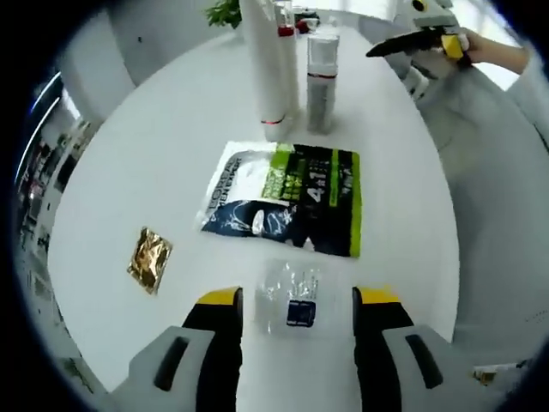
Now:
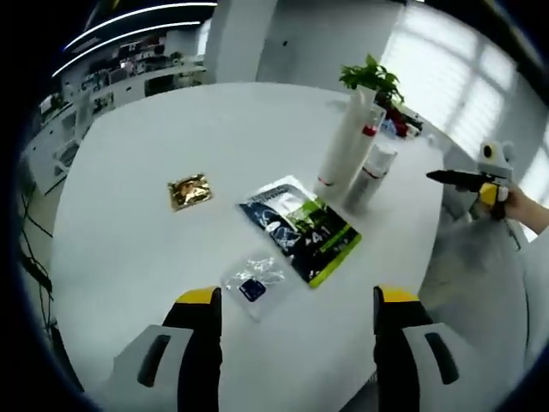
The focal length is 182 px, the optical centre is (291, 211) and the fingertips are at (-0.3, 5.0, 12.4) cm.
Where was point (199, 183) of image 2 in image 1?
[149, 240]
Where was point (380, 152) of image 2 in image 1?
[320, 43]
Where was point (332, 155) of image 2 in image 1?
[263, 85]
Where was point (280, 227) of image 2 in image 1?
[268, 216]
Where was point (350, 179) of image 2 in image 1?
[299, 98]
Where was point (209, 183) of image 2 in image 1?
[157, 233]
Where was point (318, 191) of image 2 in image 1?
[273, 137]
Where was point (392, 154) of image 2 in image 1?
[335, 40]
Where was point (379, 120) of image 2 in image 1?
[290, 15]
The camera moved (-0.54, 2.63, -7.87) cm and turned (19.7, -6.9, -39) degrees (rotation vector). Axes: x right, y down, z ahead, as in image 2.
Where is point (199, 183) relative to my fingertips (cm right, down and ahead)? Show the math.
Match in image 1: (149, 240)
Lens distortion: too large to triangulate
Estimated depth ≈ 25.8 cm
Right of the camera ≈ -14.6 cm
Down from the camera ≈ -4.5 cm
Offset = (right, down, depth) - fingertips = (-14.6, -4.5, 25.8) - (-0.3, 5.0, 12.4) = (-14.3, -9.5, 13.4) cm
Would the fingertips close on that exact spot? no
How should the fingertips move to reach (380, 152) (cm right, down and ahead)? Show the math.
Match in image 1: (320, 43)
Lens distortion: too large to triangulate
Estimated depth ≈ 21.4 cm
Right of the camera ≈ 11.8 cm
Down from the camera ≈ -8.0 cm
Offset = (right, down, depth) - fingertips = (11.8, -8.0, 21.4) - (-0.3, 5.0, 12.4) = (12.1, -13.0, 9.0) cm
Would the fingertips close on that exact spot? no
